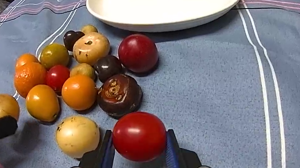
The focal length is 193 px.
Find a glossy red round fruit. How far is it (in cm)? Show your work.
Position in the image: (139, 136)
Edge pixels: (112, 136), (166, 136)
Size in the image = 166 − 112 = 54 px
Real size ≈ 3.2 cm
Depth = focal length × real size / size in the image = 193 × 3.2 / 54 = 11.4 cm
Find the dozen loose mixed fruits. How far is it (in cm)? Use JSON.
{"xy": [79, 91], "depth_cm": 17.4}
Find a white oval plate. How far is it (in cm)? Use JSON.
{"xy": [112, 12], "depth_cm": 29.5}
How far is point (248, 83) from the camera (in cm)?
16.6
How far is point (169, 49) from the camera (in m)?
0.22
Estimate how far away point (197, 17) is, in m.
0.20
